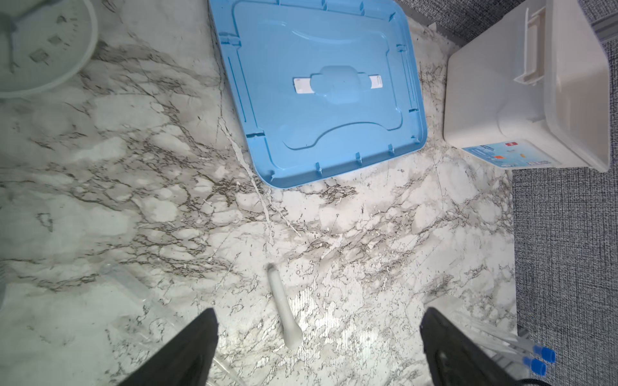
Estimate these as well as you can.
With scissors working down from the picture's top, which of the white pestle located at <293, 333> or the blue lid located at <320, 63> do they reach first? the blue lid
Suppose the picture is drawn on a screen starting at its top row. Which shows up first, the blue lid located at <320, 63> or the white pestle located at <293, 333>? the blue lid
